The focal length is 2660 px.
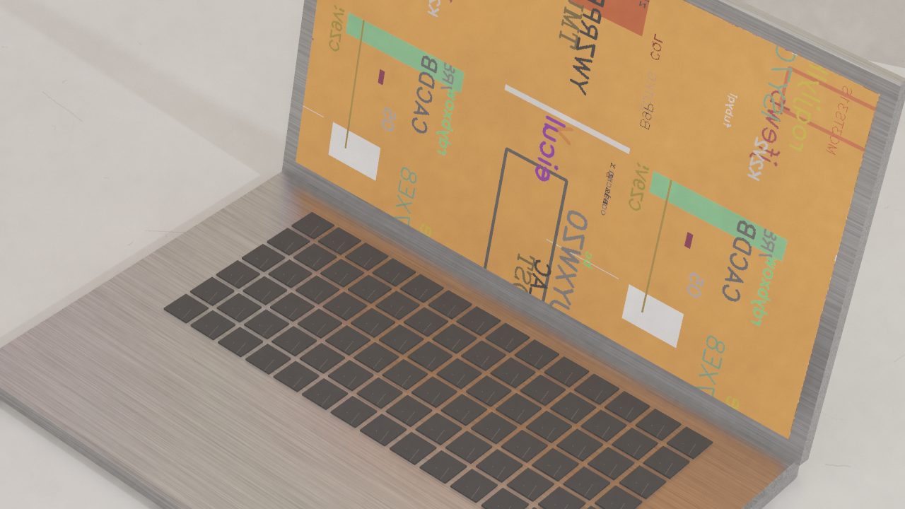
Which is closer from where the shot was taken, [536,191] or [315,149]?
[536,191]

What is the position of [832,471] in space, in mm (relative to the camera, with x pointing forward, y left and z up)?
(1293, -185, -106)

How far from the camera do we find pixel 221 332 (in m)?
1.332

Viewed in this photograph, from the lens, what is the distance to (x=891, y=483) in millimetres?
1289

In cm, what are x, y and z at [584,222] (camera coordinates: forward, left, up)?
(131.7, -6.5, 1.6)

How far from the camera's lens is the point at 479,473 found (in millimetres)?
1262

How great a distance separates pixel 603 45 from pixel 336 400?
21.6 cm

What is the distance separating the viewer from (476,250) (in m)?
1.371

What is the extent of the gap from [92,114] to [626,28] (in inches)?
14.58

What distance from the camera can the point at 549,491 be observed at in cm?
125.5

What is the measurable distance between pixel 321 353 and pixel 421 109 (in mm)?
139

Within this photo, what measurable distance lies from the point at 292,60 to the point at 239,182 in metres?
0.123

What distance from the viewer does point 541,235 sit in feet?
4.391

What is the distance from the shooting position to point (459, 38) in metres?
1.329

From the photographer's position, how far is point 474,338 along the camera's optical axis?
133.8cm

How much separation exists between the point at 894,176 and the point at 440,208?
27.7cm

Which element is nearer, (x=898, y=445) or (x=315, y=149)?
(x=898, y=445)

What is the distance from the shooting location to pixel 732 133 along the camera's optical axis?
4.067 feet

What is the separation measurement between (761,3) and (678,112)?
1.436 meters

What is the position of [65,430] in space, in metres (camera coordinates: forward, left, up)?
(1.273, 0.185, -0.084)
